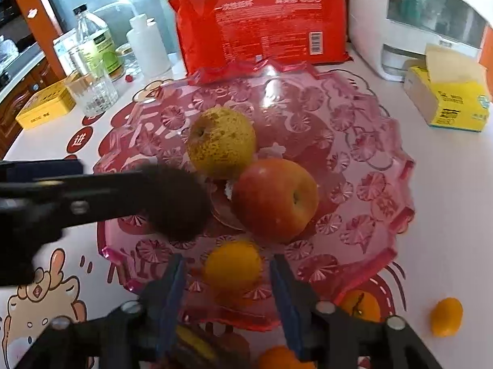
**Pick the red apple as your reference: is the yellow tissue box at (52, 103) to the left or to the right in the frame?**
Left.

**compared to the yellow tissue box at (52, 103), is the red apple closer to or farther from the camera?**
Closer.

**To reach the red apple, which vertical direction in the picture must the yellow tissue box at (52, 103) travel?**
Down.

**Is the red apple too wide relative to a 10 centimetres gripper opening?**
No.

